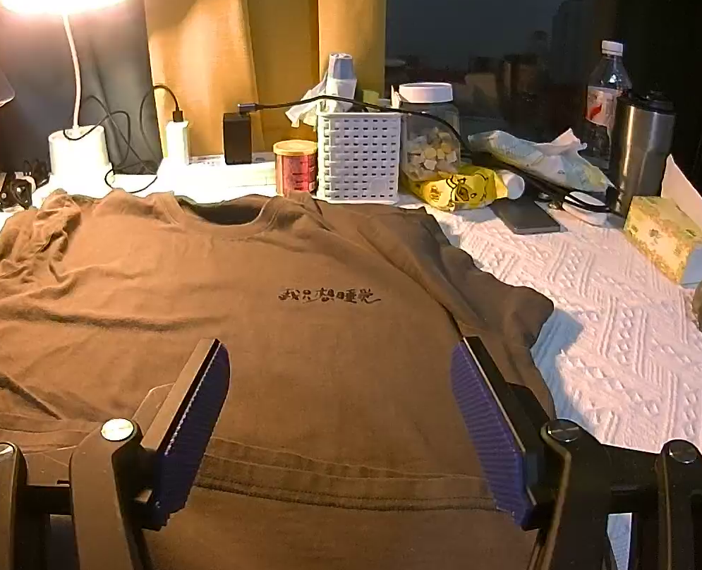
Input: Quick one: the surface at (412, 334) nearer the lens than the surface at (115, 3)? Return JSON.
Output: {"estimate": true}
Input: What's the range from the camera to the surface at (171, 16)? Use meters. Roughly is fine. Return JSON.
Output: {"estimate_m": 0.44}
Input: Depth of the surface at (240, 463) from the viewer? Use meters. Roughly is fine. Return JSON.
Output: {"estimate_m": 0.21}
Input: how far away is the surface at (161, 213) from the camera in this shot
Use meters. Roughly is fine. Return JSON.
Output: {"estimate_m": 0.45}
Input: Need depth of the surface at (408, 463) from the camera. Use meters. Roughly is fine. Return JSON.
Output: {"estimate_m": 0.22}
